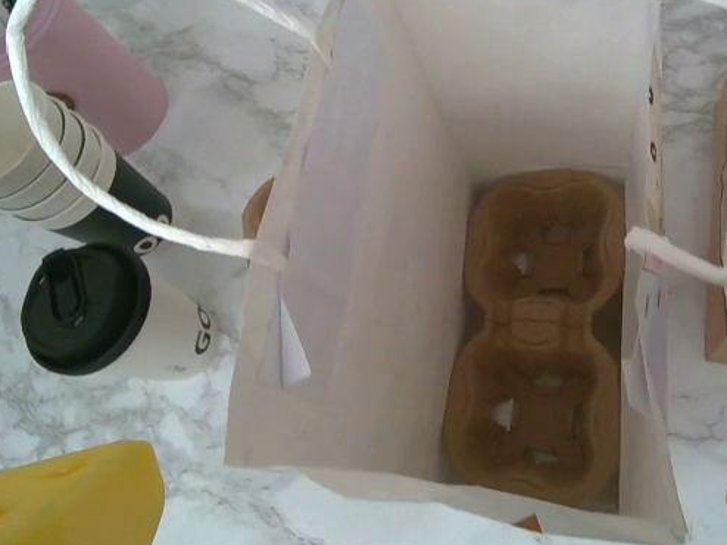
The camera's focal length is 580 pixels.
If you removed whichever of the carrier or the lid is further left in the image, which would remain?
the carrier
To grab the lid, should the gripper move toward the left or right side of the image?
left
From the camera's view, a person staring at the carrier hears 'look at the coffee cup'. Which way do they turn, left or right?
left
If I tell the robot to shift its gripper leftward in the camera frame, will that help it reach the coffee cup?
yes
